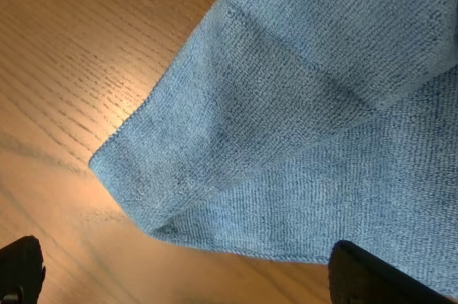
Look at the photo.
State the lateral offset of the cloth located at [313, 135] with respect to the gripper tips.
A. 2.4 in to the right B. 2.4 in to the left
A
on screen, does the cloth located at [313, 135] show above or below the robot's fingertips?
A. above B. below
A
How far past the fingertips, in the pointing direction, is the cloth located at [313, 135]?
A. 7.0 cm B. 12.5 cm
A
